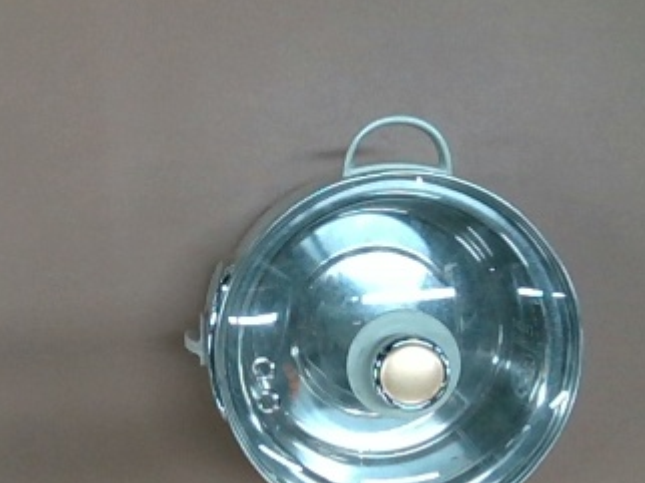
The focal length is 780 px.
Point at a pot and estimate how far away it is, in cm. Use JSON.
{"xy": [389, 343], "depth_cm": 46.6}
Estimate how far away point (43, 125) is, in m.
0.624
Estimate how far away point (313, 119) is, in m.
0.619
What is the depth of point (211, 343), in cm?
53.4
